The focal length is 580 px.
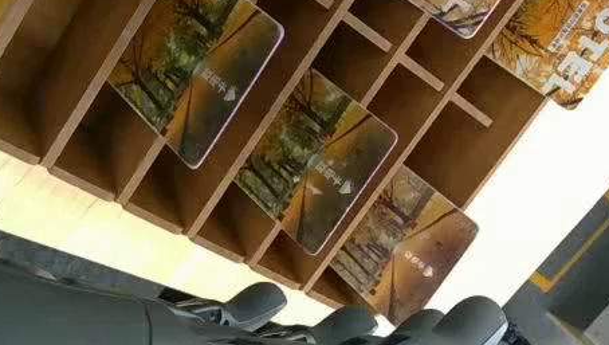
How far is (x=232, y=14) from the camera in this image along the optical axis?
18.5 cm

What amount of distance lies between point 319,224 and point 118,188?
0.231 feet

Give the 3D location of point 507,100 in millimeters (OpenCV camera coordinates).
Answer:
(78, -28, 214)

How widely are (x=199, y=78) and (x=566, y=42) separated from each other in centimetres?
12.9

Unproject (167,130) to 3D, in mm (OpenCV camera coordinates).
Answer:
(-43, -13, 196)

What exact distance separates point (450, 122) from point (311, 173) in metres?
0.062

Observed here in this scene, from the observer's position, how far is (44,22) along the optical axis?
0.767ft

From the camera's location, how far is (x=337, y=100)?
0.681 feet

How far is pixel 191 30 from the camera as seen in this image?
0.196 m

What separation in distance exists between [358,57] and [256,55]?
0.046 meters

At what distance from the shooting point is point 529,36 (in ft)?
0.682

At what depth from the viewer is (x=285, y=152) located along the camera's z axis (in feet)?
0.713

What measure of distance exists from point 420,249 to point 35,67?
163mm

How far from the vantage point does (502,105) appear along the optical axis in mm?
215

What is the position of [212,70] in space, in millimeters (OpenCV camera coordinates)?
(-28, -32, 188)

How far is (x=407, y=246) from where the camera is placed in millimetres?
225

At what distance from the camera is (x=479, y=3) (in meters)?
0.181

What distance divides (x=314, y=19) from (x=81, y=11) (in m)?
0.093
